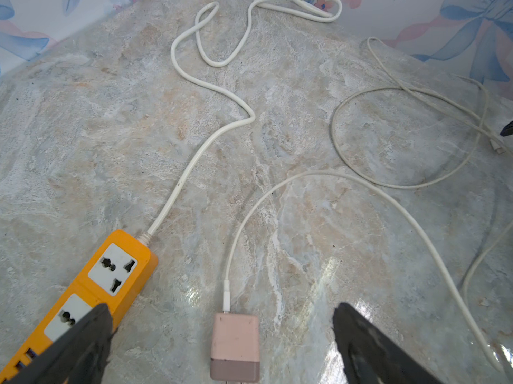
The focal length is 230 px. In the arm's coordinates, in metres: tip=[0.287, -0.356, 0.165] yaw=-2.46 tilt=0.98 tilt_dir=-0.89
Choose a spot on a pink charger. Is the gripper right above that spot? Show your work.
Pink charger: pixel (234, 342)
Going straight down, the gripper lands at: (223, 316)
Gap right in the image ≈ 0.010 m
Gap up in the image ≈ -0.018 m
Image right, in the arm's axes = (cos(yaw), sin(yaw)) = (cos(-2.46), sin(-2.46)) = (-0.777, -0.630)
Image up, in the arm's axes = (-sin(yaw), cos(yaw)) = (0.630, -0.777)
Move = gap right · image right + gap up · image up = 0.010 · (-0.777, -0.630) + (-0.018) · (0.630, -0.777) = (-0.019, 0.008) m
Target = tip + move = (0.287, -0.356) + (-0.019, 0.008) = (0.268, -0.348) m
Distance to move = √((-0.019)² + 0.008²) = 0.021 m
Lined up (within 0.02 m)? 0.021 ≥ 0.02, so no
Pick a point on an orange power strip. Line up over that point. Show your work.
Orange power strip: pixel (111, 281)
Going straight down, the gripper lands at: (223, 316)
Gap right in the image ≈ -0.102 m
Gap up in the image ≈ 0.026 m
Image right, in the arm's axes = (cos(yaw), sin(yaw)) = (cos(-2.46), sin(-2.46)) = (-0.777, -0.630)
Image up, in the arm's axes = (-sin(yaw), cos(yaw)) = (0.630, -0.777)
Move = gap right · image right + gap up · image up = -0.102 · (-0.777, -0.630) + 0.026 · (0.630, -0.777) = (0.096, 0.044) m
Target = tip + move = (0.287, -0.356) + (0.096, 0.044) = (0.383, -0.312) m
Distance to move = √(0.096² + 0.044²) = 0.106 m
Already lined up (within 0.02 m)? 0.106 ≥ 0.02, so no
